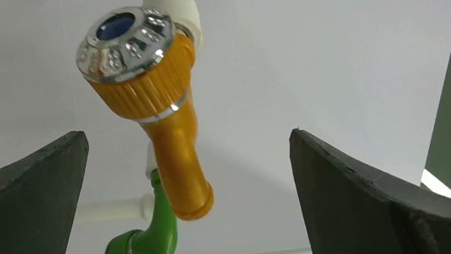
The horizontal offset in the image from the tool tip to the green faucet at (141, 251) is 3.8 cm to the left.
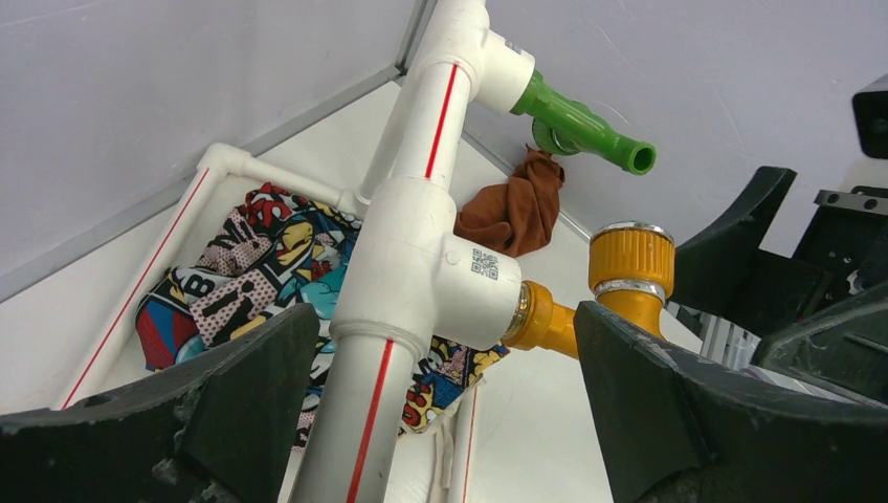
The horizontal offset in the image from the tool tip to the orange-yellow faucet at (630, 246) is 8.4 cm to the right.
